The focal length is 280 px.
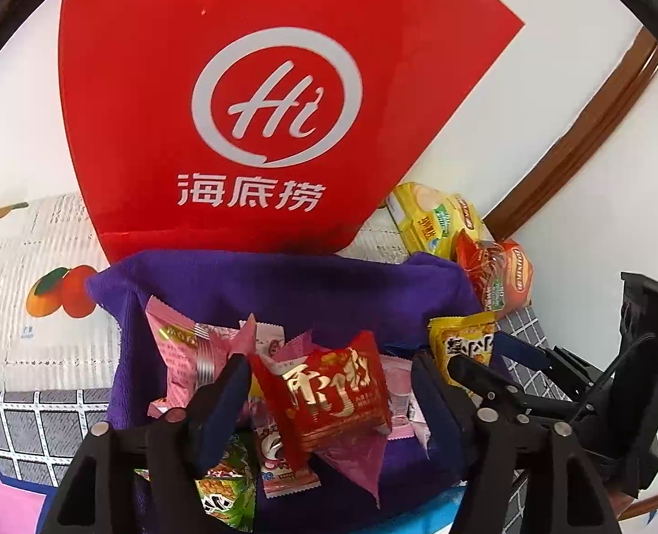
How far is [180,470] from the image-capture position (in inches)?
1.88

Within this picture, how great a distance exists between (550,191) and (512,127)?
22.4 centimetres

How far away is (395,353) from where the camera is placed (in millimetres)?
234

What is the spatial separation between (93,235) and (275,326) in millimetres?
196

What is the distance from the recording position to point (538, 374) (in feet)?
1.091

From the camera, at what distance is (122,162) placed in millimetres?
114

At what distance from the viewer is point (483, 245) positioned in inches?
12.63

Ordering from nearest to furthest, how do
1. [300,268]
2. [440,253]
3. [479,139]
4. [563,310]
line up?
[300,268], [440,253], [479,139], [563,310]

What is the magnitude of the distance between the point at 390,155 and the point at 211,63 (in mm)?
125

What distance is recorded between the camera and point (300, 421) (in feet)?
0.423

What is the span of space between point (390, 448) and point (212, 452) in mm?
179

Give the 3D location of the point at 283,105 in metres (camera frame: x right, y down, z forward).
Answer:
(-0.022, -0.079, 0.121)

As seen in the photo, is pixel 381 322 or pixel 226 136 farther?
pixel 381 322

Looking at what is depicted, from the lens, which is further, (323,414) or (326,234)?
(326,234)

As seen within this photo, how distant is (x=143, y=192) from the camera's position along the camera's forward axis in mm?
139

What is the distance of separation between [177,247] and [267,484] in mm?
178

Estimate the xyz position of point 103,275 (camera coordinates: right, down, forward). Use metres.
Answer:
(-0.154, 0.003, 0.147)

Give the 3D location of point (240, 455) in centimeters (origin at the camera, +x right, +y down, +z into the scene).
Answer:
(-5.1, 10.7, 13.0)

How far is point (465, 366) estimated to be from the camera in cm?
15.9

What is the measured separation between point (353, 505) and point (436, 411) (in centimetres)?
14.9

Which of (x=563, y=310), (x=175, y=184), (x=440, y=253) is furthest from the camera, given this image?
(x=563, y=310)

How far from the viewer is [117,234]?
0.158 meters

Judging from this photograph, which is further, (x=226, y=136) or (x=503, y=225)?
(x=503, y=225)
